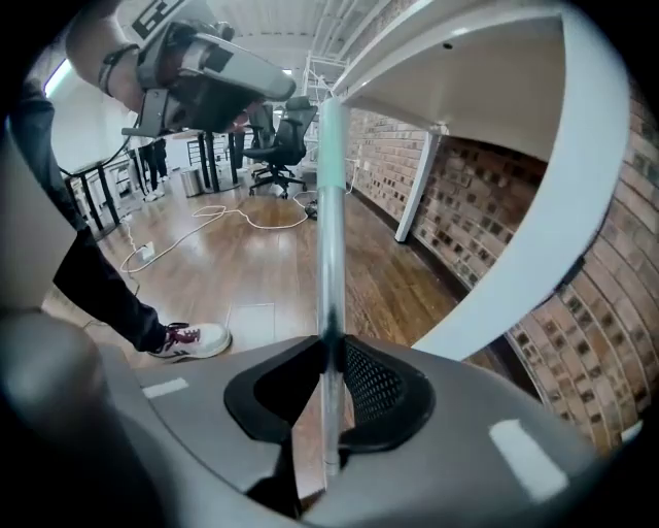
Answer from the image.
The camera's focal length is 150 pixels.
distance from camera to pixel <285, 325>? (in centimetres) 49.1
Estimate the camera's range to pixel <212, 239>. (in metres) 0.807
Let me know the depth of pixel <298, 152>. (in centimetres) 140.5
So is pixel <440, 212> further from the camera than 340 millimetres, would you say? yes
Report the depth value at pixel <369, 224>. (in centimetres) 118.4
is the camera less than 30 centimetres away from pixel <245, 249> no
